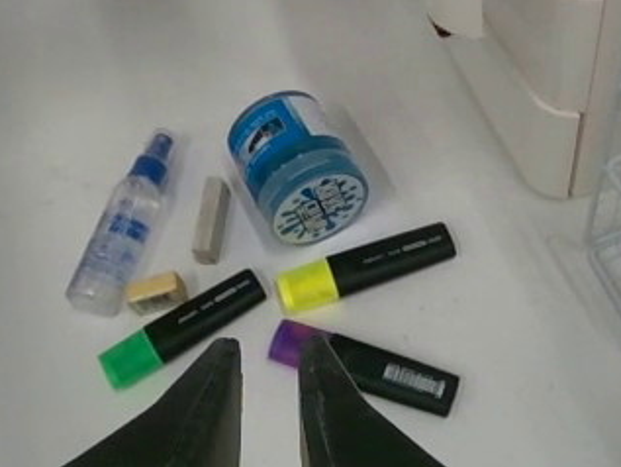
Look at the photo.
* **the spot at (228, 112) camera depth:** 55 cm.
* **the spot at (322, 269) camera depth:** 45 cm.
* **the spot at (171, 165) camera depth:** 53 cm.
